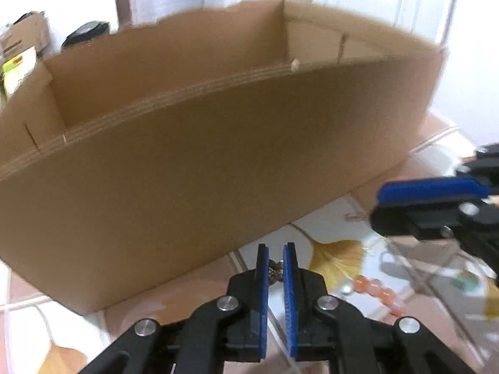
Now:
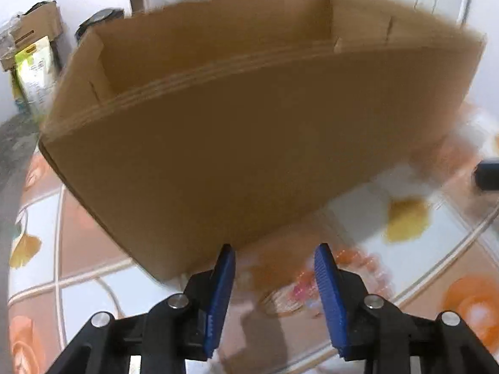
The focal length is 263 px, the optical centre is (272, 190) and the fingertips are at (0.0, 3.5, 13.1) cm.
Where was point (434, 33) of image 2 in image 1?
[388, 47]
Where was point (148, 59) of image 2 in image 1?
[98, 88]
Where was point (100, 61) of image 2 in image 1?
[46, 95]
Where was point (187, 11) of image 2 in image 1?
[135, 40]
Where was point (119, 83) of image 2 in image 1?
[71, 112]
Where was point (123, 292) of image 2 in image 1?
[55, 320]
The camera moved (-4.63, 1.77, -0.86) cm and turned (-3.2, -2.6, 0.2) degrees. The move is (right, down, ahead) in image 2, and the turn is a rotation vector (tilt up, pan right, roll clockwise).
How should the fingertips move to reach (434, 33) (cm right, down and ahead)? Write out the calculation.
Match in image 1: (388, 47)
Lens distortion: too large to triangulate
Estimated depth ~ 18.0 cm
Right of the camera ~ 15.4 cm
Down from the camera ~ -14.9 cm
From the fingertips = (right, down, depth) - fingertips = (15.4, -14.9, 18.0) - (0.0, 3.5, 13.1) = (15.4, -18.4, 4.9) cm
Between the fingers? no
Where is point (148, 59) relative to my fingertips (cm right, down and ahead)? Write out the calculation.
Match in image 1: (98, 88)
Lens distortion: too large to triangulate
Estimated depth ~ 22.2 cm
Right of the camera ~ -12.5 cm
Down from the camera ~ -13.3 cm
From the fingertips = (right, down, depth) - fingertips = (-12.5, -13.3, 22.2) - (0.0, 3.5, 13.1) = (-12.5, -16.8, 9.1) cm
Between the fingers? no
